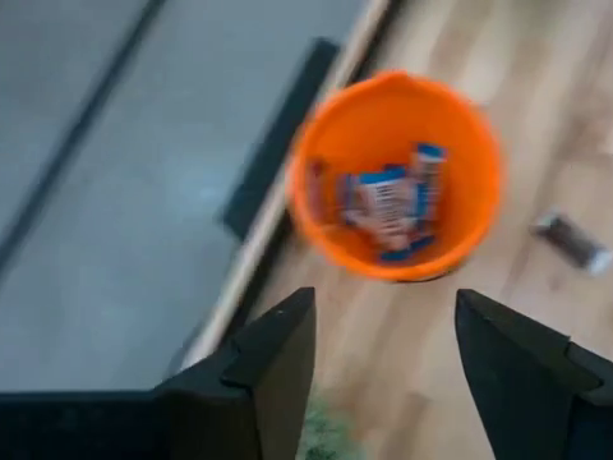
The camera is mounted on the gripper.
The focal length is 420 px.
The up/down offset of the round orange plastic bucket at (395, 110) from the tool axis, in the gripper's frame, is 3.3 cm up.
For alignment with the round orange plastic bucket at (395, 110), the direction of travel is right.
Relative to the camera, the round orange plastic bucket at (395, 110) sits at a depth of 37.5 cm.
